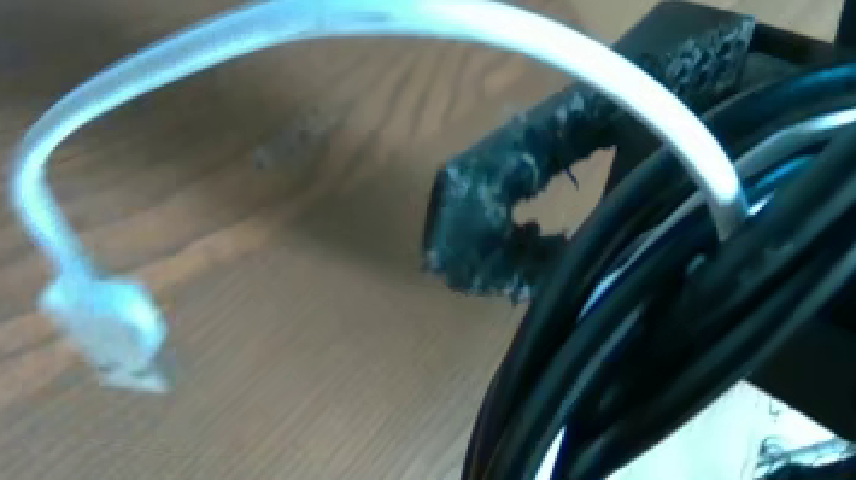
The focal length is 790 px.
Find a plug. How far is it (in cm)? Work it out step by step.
Pixel: (102, 307)
Edge pixels: (74, 276), (170, 387)
Apparent size = sqrt((170 - 74)**2 + (387 - 276)**2) = 147 px
Actual size ~ 6.4 cm
Depth = focal length * actual size / apparent size = 790 * 6.4 / 147 = 34.4 cm
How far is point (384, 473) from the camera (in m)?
0.429
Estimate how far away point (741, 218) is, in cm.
7.8
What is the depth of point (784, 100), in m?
0.084
